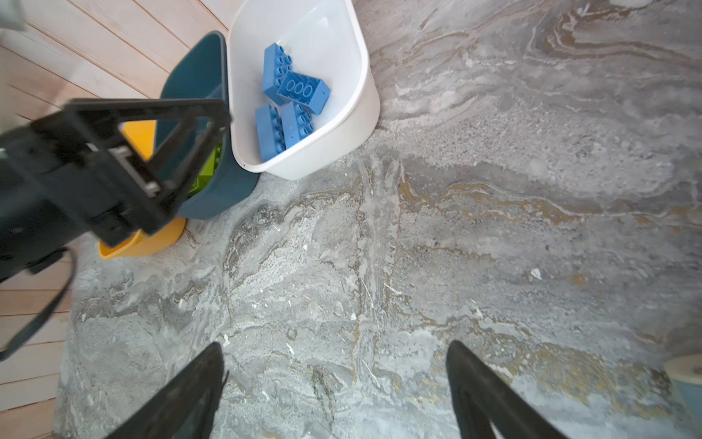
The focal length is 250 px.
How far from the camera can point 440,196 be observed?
0.706 ft

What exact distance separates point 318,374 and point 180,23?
556 mm

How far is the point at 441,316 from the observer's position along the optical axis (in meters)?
0.20

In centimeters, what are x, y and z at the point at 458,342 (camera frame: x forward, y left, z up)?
(8.9, -4.4, -4.3)

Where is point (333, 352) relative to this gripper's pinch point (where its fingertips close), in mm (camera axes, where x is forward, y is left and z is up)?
(142, 3, -72)

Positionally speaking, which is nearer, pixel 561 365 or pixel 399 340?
pixel 561 365

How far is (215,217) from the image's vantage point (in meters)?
0.38

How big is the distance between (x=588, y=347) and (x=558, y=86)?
0.561 ft

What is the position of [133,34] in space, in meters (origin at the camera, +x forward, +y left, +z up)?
(0.424, 0.352, 0.295)

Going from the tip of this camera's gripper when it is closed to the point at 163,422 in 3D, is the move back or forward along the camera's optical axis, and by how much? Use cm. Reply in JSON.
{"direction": "back", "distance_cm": 3.2}

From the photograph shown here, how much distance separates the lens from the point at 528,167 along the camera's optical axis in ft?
0.61

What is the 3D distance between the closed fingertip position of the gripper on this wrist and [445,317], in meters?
0.13

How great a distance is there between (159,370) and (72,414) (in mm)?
347

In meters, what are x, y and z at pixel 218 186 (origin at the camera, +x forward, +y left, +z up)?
(0.290, 0.140, 0.033)

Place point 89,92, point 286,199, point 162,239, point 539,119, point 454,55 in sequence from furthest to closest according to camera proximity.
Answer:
point 89,92, point 162,239, point 286,199, point 454,55, point 539,119

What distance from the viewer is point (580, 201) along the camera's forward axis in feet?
0.55

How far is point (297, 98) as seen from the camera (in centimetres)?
29.7

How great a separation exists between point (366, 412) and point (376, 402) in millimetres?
13

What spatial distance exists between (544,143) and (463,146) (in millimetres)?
55

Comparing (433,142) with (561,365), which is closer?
(561,365)

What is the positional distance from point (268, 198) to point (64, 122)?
21.7 cm

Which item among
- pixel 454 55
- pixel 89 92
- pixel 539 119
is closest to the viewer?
pixel 539 119

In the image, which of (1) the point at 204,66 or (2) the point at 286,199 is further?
(1) the point at 204,66

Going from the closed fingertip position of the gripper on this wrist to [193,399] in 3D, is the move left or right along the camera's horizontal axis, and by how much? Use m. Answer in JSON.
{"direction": "left", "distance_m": 0.045}

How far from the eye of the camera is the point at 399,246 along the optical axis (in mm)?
225

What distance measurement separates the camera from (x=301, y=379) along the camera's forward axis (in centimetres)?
25.0

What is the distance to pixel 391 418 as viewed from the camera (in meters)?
0.20
